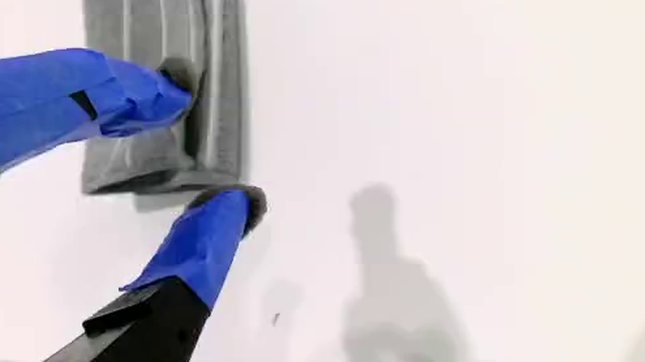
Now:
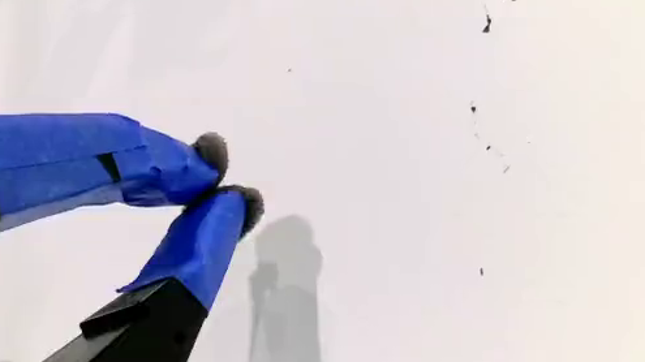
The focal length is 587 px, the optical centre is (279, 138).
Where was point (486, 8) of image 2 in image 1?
out of view
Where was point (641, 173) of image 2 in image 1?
out of view
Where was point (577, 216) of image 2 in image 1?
out of view
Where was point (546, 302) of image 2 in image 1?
out of view
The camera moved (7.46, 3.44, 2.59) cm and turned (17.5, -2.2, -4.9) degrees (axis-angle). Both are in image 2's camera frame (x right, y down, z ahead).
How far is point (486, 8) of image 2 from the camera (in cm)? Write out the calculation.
In image 1: out of view, so can't triangulate
Estimated depth ≈ 14.0 cm
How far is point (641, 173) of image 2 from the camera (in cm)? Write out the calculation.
In image 1: out of view, so can't triangulate
Estimated depth ≈ 10.7 cm
